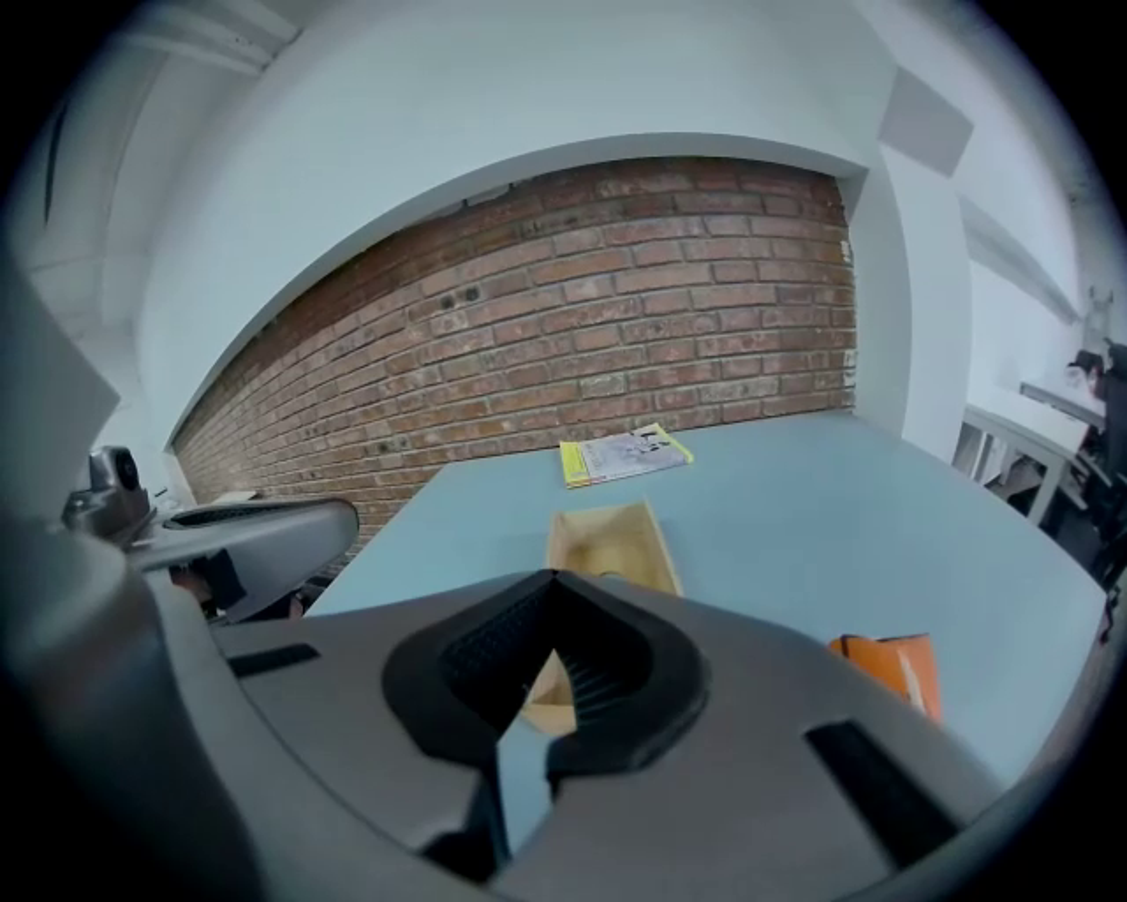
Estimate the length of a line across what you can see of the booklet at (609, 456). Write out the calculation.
Real size ≈ 26.7 cm
Endpoints: (562, 466), (679, 442)
Size in the image = √((679 - 562)² + (466 - 442)²) = 119 px
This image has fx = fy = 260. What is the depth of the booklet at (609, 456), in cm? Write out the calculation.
Distance = focal length × real size / size in the image = 260 × 26.7 / 119 = 58.3 cm
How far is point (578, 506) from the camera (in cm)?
45.7
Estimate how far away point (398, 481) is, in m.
0.85
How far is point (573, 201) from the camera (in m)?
0.49
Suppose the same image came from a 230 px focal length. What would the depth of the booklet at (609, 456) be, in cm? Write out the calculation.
Distance = focal length × real size / size in the image = 230 × 26.7 / 119 = 51.6 cm
